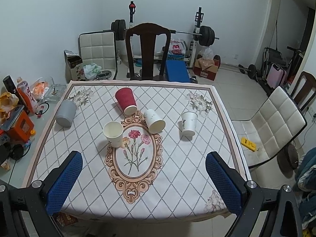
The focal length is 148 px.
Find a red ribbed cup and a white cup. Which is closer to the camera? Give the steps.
Red ribbed cup: at (125, 100), depth ≈ 64.6 cm
White cup: at (154, 120), depth ≈ 56.3 cm
Compare the depths: 56.3 < 64.6
Answer: white cup
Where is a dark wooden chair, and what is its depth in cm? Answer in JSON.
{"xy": [147, 52], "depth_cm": 132.5}
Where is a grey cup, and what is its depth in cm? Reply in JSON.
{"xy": [66, 113], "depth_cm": 57.9}
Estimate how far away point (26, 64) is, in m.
0.68
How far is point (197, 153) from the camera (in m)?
0.54
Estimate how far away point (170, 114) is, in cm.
68.2
